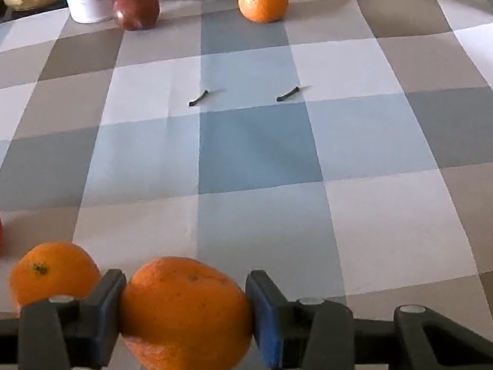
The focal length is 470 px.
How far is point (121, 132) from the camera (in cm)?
28.6
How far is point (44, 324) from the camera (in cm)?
8.1
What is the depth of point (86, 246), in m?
0.230
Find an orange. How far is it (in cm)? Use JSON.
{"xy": [187, 329], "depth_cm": 11.2}
